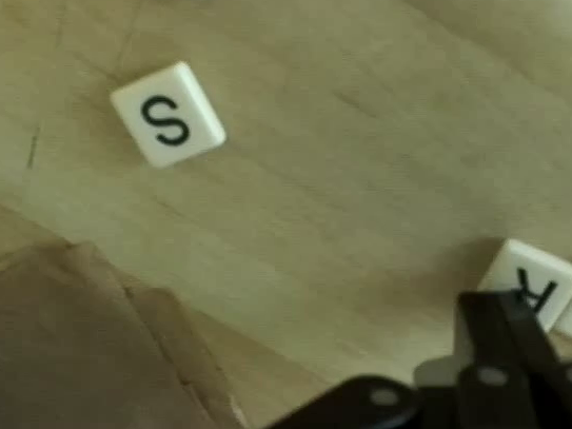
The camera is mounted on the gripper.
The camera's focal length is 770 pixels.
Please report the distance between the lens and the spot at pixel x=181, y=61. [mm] Approx. 165mm.
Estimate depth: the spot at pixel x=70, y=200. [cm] Approx. 19cm.
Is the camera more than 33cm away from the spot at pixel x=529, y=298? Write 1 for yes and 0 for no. 0
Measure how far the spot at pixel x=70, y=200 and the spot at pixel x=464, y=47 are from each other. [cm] Approx. 10cm.
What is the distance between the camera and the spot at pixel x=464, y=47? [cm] Approx. 15cm.
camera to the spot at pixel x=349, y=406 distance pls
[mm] Approx. 115mm.
